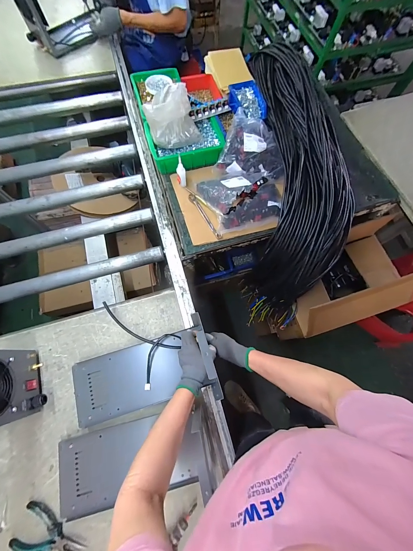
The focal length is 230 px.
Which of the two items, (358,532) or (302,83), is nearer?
(358,532)

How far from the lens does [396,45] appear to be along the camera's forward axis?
47.89 inches

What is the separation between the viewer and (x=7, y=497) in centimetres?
53.0

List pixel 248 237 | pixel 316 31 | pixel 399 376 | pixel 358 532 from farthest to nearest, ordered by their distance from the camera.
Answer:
pixel 399 376 > pixel 316 31 > pixel 248 237 > pixel 358 532

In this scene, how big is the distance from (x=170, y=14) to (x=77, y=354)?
144.4cm

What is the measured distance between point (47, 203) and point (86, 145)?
584 mm

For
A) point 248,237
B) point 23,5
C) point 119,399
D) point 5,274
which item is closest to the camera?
point 119,399

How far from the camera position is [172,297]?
0.679 metres

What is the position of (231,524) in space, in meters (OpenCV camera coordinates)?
(0.027, 0.272, 0.249)

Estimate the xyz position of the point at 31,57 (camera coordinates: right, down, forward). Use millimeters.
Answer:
(-778, -966, 1007)

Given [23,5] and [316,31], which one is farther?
[316,31]

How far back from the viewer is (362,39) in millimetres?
1101

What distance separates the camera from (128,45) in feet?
3.896

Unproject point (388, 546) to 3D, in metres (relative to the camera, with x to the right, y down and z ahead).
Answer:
(0.124, 0.184, 0.154)

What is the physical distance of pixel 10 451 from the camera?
555mm

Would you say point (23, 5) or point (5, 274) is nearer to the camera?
point (23, 5)

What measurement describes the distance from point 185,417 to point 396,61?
2060 millimetres

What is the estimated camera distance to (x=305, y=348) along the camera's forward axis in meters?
1.192

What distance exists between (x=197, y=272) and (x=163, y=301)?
456 mm

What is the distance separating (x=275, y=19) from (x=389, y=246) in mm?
1655

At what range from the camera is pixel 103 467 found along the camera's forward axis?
54.3cm

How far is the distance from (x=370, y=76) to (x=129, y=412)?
1.994 m

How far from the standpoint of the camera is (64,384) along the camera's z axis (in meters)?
0.596
